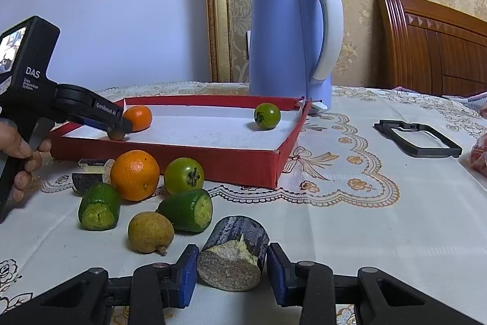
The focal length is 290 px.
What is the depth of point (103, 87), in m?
1.07
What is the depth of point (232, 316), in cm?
13.9
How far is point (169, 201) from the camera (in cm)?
20.3
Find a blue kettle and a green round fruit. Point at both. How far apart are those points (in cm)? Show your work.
Blue kettle: at (297, 12), depth ≈ 38.6 cm
Green round fruit: at (267, 116), depth ≈ 36.2 cm
Offset across the image ≈ 18.5 cm
Depth offset = 38.6 - 36.2 = 2.4 cm
Distance = sqrt(offset across the image^2 + depth offset^2) = sqrt(18.5^2 + 2.4^2) = 18.7 cm
